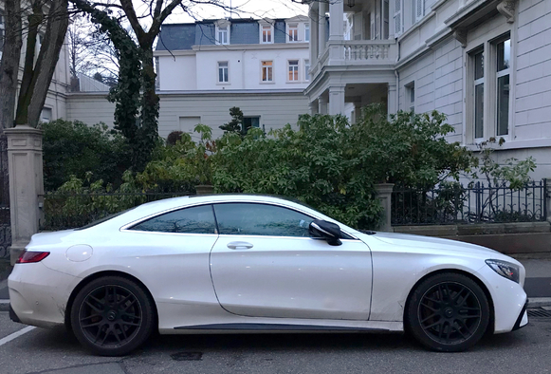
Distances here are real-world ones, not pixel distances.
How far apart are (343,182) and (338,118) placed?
1199 mm

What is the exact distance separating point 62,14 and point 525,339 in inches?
426

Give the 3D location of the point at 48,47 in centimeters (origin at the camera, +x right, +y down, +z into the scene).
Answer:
(-627, -385, 1424)

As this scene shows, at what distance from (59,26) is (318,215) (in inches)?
432

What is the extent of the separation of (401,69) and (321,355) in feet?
49.5

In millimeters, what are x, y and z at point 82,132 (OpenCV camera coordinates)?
(-5684, -1609, 15165)

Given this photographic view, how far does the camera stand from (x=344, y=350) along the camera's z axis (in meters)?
4.83

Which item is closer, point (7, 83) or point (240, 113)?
point (7, 83)

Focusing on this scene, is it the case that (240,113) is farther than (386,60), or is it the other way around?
(240,113)

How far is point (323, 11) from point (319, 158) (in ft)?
50.0

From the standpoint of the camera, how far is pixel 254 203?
4.92m

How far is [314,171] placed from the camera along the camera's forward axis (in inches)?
334

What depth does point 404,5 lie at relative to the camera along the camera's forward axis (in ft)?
57.6

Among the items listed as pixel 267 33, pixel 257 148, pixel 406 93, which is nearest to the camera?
pixel 257 148

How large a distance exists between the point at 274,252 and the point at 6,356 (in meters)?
2.70

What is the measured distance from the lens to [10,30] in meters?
13.3

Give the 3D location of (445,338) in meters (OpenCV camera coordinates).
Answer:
(1.56, 1.39, 4.71)

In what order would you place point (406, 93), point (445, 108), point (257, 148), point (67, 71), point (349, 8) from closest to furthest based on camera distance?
point (257, 148) < point (445, 108) < point (406, 93) < point (349, 8) < point (67, 71)

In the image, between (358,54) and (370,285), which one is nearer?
(370,285)

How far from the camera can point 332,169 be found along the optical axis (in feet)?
27.1

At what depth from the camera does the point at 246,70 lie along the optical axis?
43.2m

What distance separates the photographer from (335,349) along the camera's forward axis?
4.86 metres

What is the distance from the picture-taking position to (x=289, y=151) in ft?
27.8
